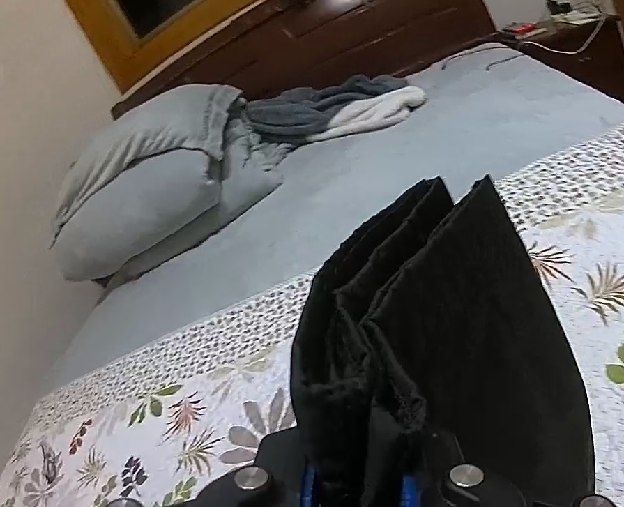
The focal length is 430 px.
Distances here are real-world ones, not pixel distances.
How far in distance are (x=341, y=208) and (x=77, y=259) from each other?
0.947 m

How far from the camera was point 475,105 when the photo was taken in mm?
1037

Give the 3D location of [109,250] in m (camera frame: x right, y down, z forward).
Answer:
(-0.658, -0.020, 1.291)

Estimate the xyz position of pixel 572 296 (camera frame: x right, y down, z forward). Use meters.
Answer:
(0.288, 0.044, 0.414)

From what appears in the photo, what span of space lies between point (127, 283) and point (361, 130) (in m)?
0.937

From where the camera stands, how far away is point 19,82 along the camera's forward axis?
1.803 metres

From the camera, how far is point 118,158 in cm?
124.5

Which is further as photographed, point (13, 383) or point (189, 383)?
point (13, 383)

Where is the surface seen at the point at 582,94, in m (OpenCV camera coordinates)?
(0.616, -0.387, 0.810)

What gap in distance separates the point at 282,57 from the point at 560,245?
5.277ft

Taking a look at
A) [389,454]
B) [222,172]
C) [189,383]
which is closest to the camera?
[389,454]

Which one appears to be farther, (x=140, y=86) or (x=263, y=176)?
(x=140, y=86)

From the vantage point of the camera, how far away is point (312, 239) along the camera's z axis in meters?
0.924

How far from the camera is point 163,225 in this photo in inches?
49.29

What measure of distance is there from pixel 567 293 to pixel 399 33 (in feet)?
5.135

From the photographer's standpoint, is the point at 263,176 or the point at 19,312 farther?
the point at 19,312

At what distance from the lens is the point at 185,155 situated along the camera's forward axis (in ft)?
3.933

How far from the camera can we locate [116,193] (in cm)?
125.2

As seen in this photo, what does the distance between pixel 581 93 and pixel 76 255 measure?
5.111ft

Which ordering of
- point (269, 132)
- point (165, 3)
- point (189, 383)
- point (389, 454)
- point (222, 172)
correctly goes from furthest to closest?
point (165, 3)
point (269, 132)
point (222, 172)
point (189, 383)
point (389, 454)

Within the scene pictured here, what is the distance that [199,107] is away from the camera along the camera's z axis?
1.266 m

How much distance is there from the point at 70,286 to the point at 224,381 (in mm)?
1675

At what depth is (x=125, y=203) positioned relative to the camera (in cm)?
123.6
